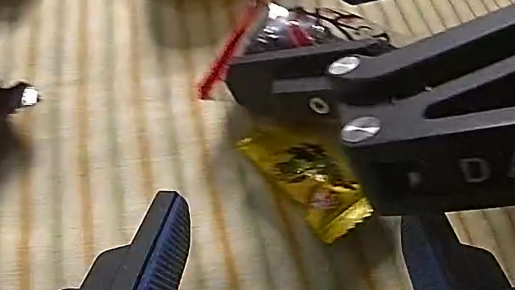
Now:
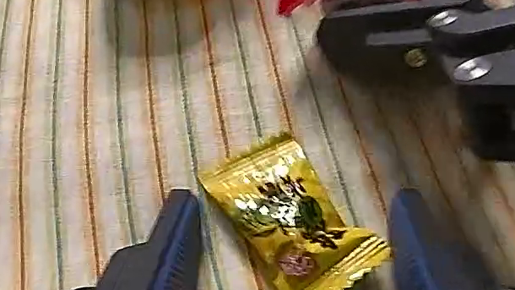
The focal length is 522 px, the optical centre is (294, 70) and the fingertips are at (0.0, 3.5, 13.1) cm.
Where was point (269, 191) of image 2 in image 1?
[295, 152]
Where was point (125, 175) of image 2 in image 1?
[173, 141]
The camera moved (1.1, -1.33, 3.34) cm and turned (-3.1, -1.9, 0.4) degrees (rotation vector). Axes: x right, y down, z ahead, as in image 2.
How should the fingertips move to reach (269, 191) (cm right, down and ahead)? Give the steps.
In image 1: (295, 152)
Lens distortion: small
With the camera's turn undone = (295, 152) rotated by (3.1, 1.9, -0.4) degrees = (313, 123)
Disparity in y = 123 - 191 = -68 px
Pixels from centre = 123 - 70 = 53 px
Depth = (focal length * move down - pixels from centre * move ahead) / disparity = (522 * (-1.33) - 53 * 3.34) / (-68) = (-694.26 - 177.02) / (-68) = -871.28 / (-68) = 12.8 cm
Right of the camera = (x - centre x) * depth / focal length = (269 - 294) * 12.8 / 522 = -0.6 cm
Down from the camera = (y - centre y) * depth / focal length = (191 - 70) * 12.8 / 522 = 3.0 cm
From the fingertips = (right, down, depth) - fingertips = (-0.6, 3.0, 12.8) - (0.0, 3.5, 13.1) = (-0.6, -0.5, -0.3) cm
Between the fingers? yes
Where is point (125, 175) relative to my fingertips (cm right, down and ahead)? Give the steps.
In image 1: (173, 141)
Lens distortion: small
With the camera's turn undone = (173, 141) rotated by (3.1, 1.9, -0.4) degrees = (192, 113)
Disparity in x = 192 - 125 = 67 px
Pixels from centre = 192 - 294 = -102 px
Depth = (focal length * move right - pixels from centre * move ahead) / disparity = (522 * 1.1 - (-102) * 3.34) / 67 = (574.2 - (-340.68)) / 67 = 914.88 / 67 = 13.7 cm
Right of the camera ~ -4.7 cm
Down from the camera ~ 2.9 cm
From the fingertips = (right, down, depth) - fingertips = (-4.7, 2.9, 13.7) - (0.0, 3.5, 13.1) = (-4.7, -0.6, 0.6) cm
Between the fingers? maybe
